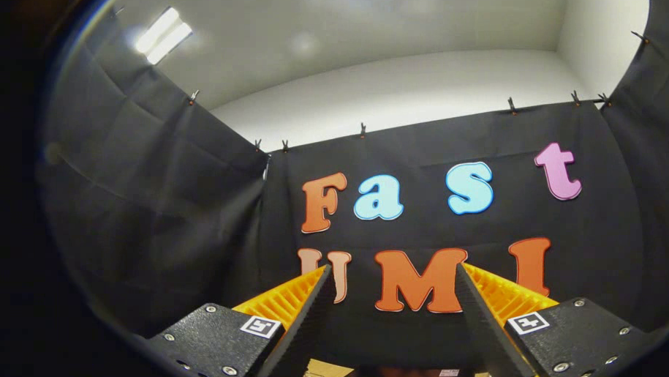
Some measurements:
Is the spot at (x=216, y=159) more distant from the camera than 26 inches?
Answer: yep
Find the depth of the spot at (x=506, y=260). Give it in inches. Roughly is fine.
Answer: 24 inches
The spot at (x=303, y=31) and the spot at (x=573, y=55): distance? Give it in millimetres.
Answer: 2801 millimetres
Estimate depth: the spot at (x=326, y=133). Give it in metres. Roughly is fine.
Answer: 2.10 metres
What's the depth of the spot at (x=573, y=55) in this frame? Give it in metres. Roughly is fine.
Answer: 1.07 metres
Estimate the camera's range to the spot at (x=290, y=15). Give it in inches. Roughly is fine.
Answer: 65 inches
